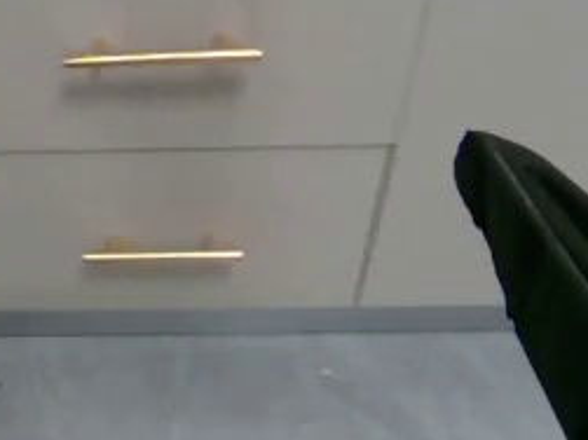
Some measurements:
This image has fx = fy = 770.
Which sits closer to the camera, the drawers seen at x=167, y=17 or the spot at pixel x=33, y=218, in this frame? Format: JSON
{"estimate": "drawers seen at x=167, y=17"}
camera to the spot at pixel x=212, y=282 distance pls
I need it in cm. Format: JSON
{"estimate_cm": 86.1}
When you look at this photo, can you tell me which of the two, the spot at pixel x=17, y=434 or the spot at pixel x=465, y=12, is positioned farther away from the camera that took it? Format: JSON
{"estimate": "spot at pixel x=17, y=434"}
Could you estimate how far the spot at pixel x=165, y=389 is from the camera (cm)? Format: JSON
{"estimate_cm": 85.2}
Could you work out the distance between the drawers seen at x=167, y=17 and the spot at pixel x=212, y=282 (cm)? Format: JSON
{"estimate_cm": 34.5}
